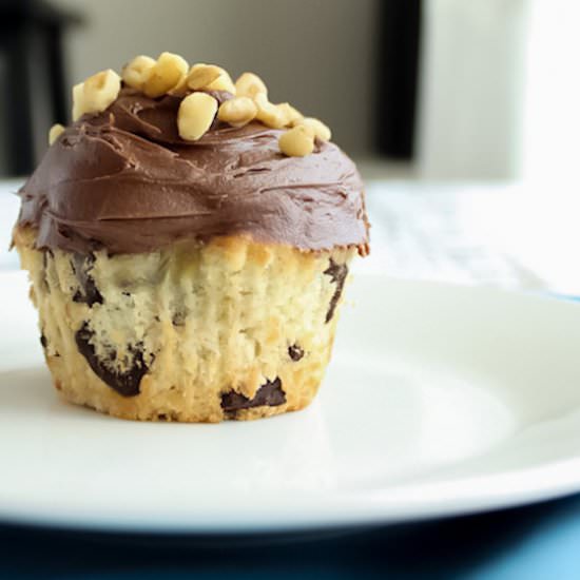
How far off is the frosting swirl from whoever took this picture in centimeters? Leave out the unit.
28
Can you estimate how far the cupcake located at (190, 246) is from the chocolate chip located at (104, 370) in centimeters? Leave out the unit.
3
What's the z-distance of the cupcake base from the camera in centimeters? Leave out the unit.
29
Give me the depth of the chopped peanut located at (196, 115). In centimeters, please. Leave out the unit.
28
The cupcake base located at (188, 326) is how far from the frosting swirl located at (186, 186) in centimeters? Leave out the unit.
3
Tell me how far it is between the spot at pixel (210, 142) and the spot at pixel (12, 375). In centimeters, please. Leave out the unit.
7
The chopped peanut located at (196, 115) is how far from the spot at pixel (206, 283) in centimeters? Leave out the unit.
3
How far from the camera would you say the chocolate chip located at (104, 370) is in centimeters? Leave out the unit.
29
